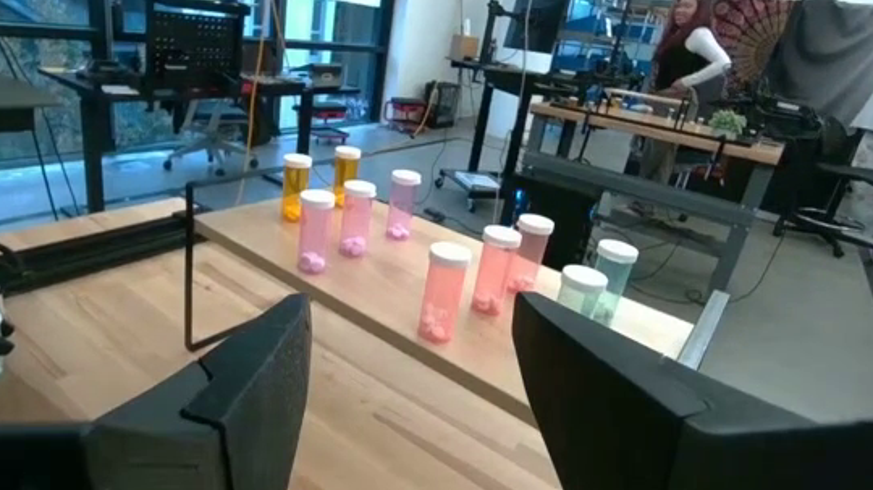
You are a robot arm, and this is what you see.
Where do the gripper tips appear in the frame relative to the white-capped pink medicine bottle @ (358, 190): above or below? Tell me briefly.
In the frame, the gripper tips are below the white-capped pink medicine bottle @ (358, 190).

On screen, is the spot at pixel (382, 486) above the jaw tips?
No.

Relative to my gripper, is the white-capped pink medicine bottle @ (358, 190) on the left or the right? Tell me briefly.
The answer is left.

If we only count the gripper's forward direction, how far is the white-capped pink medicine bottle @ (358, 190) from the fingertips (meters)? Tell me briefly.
0.318 m along the approach axis.

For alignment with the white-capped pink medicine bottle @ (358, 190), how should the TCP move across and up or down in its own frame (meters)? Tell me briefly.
Shift 0.022 m left and 0.071 m down.

